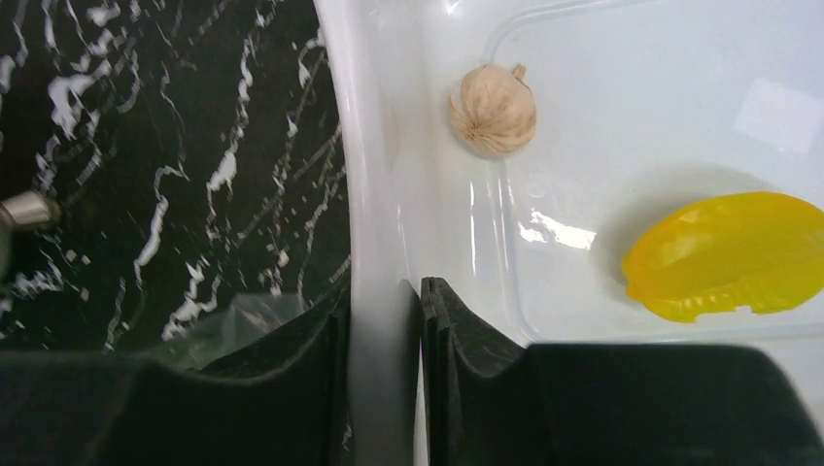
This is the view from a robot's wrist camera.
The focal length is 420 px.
1. Width of the garlic bulb at (493, 112) greater than 0.1 m?
No
2. So how far away from us is the garlic bulb at (493, 112) in this picture?
0.230 m
